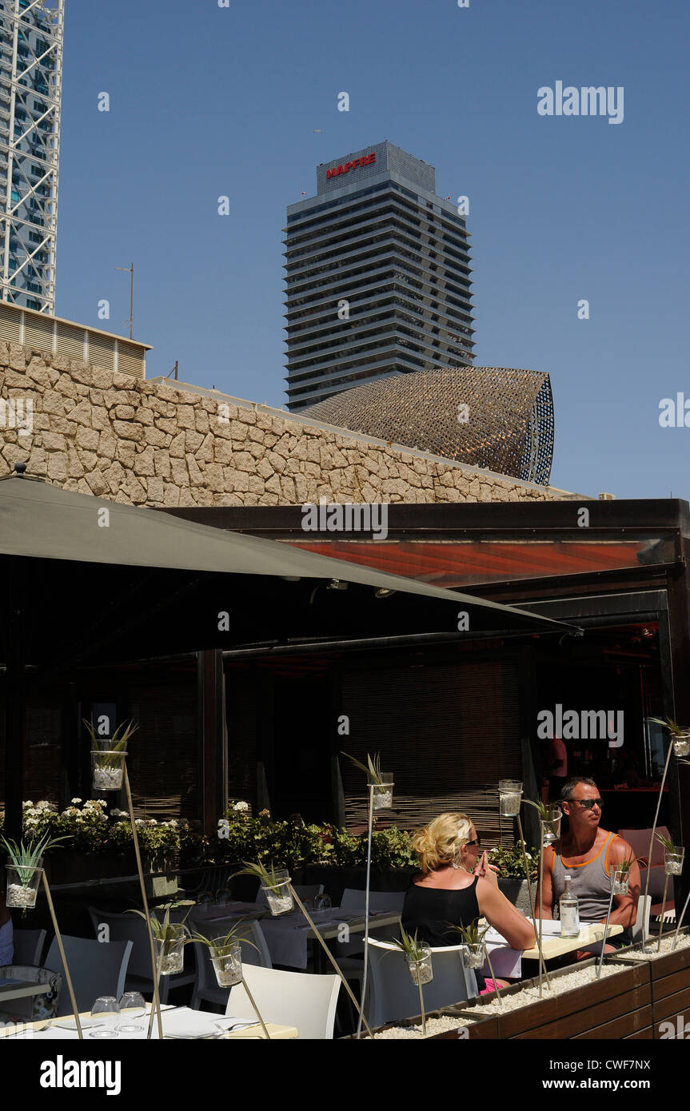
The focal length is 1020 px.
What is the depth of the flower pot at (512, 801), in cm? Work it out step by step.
Opposite edges: (510, 779), (510, 818)
Physical size ≈ 15.6 cm
Size in pixels = 818 - 779 = 39 px
Distance from the camera = focal length × physical size / size in pixels = 1020 × 15.6 / 39 = 408.0 cm
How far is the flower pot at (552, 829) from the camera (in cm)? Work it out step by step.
Opposite edges: (548, 806), (545, 847)
Physical size ≈ 16.7 cm
Size in pixels = √((548 - 545)² + (847 - 806)²) = 41 px
Distance from the camera = focal length × physical size / size in pixels = 1020 × 16.7 / 41 = 415.5 cm
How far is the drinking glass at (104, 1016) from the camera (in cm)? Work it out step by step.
Opposite edges: (104, 996), (104, 1036)
Physical size ≈ 12.5 cm
Size in pixels = 1036 - 996 = 40 px
Distance from the camera = focal length × physical size / size in pixels = 1020 × 12.5 / 40 = 318.8 cm
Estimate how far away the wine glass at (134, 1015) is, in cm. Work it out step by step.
Opposite edges: (132, 991), (132, 1031)
Physical size ≈ 12.8 cm
Size in pixels = 1031 - 991 = 40 px
Distance from the camera = focal length × physical size / size in pixels = 1020 × 12.8 / 40 = 326.4 cm
